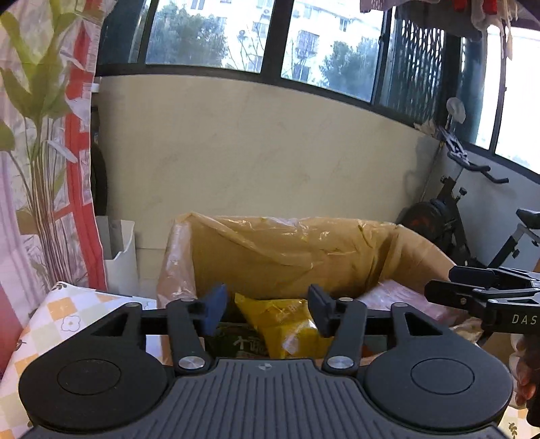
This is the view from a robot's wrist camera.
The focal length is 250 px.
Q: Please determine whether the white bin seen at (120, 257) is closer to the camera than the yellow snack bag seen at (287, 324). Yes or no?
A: No
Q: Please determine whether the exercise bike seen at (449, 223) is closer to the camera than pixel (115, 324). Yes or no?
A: No
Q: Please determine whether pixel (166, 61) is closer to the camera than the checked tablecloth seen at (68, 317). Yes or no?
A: No
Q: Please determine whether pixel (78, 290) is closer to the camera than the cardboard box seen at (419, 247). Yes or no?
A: No
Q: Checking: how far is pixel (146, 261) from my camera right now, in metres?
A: 1.288 metres
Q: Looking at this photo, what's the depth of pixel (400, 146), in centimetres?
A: 146.2 centimetres
